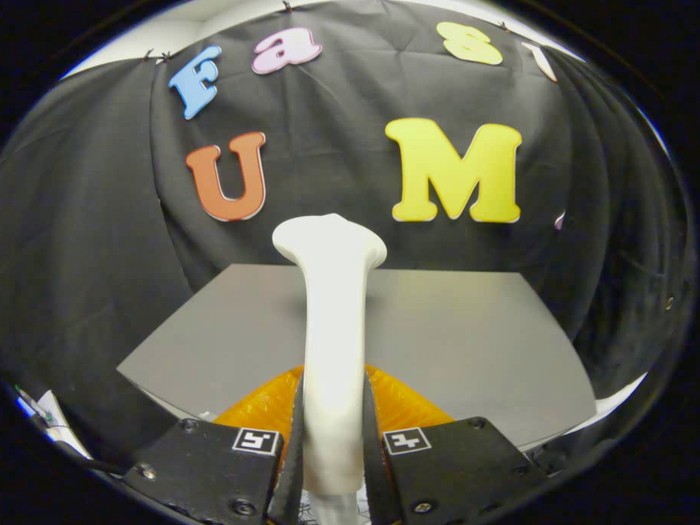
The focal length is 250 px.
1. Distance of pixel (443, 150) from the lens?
That's 516 mm.
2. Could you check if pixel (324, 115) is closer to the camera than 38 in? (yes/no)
Yes
